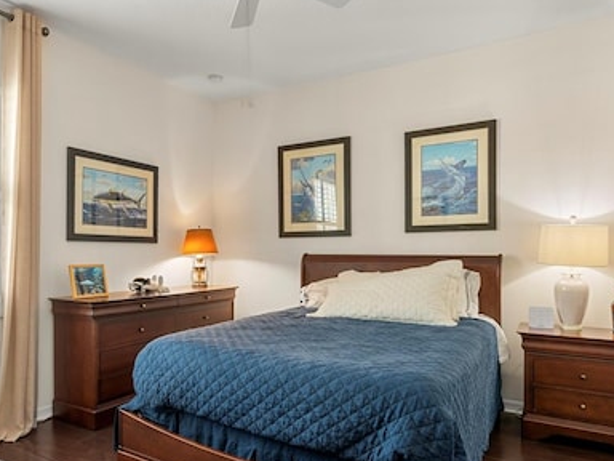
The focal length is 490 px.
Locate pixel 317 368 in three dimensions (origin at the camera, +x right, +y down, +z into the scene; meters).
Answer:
(0.04, 0.57, 2.00)

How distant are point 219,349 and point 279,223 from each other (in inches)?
103

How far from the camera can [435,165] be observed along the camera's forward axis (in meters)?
4.16

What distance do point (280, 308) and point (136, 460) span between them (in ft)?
8.23

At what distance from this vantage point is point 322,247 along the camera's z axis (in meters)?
4.59

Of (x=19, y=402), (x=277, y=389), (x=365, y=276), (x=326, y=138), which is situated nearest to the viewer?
(x=277, y=389)

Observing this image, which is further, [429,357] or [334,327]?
[334,327]

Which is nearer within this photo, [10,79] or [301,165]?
[10,79]

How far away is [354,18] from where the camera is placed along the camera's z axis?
11.5ft

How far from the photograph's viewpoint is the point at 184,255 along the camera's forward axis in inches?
184

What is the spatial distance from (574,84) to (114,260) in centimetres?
371

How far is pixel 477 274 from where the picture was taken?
381 cm

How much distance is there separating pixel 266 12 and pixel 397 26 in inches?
37.7

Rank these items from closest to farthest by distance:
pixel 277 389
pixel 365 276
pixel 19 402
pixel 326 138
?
pixel 277 389 → pixel 19 402 → pixel 365 276 → pixel 326 138

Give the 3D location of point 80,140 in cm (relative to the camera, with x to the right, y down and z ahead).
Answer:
(-176, -70, 366)

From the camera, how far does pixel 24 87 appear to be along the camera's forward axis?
3109 millimetres

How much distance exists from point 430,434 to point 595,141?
2.84 m

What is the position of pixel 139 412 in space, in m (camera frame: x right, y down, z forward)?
(-0.87, 0.94, 2.40)

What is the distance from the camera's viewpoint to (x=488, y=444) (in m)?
3.07

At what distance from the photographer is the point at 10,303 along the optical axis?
296 centimetres

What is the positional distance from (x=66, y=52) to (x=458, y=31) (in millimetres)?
2876

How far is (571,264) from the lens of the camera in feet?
10.8
